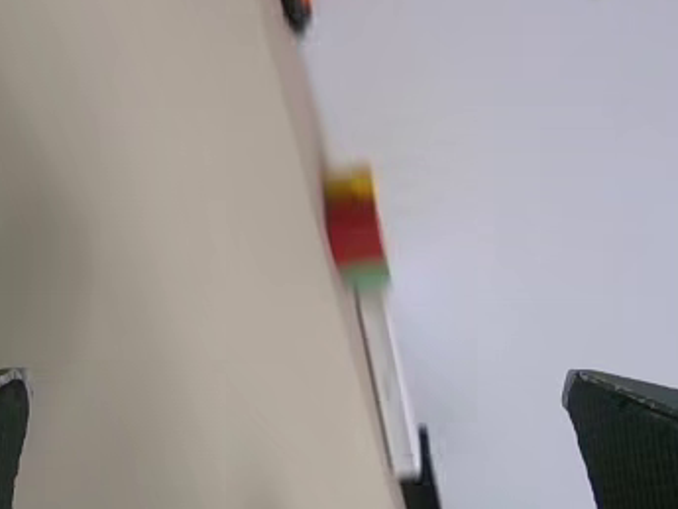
the spot at pixel (315,61) distance to camera ... 26 in.
the spot at pixel (384,339) depth from viewpoint ... 29 in.
deeper of the spot at pixel (313,118) and the spot at pixel (631,386) ... The spot at pixel (313,118).
